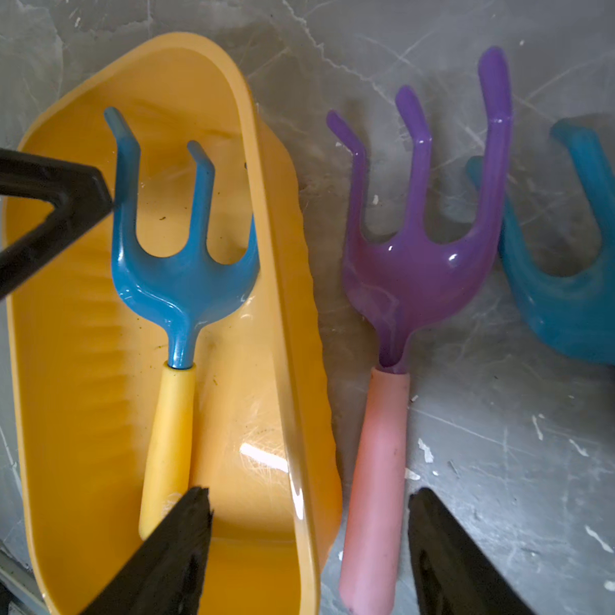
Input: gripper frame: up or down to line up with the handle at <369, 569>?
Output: down
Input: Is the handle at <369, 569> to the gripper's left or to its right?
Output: right
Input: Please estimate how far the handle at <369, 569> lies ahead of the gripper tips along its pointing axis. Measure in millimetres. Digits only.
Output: 24
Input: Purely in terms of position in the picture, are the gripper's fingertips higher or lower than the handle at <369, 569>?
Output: higher
